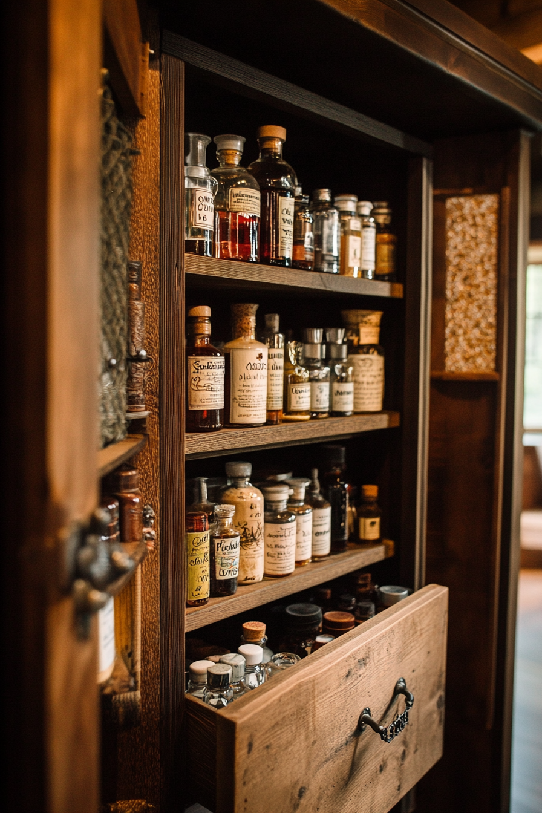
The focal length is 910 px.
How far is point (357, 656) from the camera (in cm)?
114.0
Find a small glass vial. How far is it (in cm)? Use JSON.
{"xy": [236, 203], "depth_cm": 116.0}
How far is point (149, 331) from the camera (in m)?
1.046
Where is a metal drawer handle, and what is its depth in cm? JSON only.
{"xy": [398, 718], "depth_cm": 122.2}
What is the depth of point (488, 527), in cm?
152.4
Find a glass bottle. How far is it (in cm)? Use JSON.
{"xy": [274, 196], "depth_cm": 121.4}
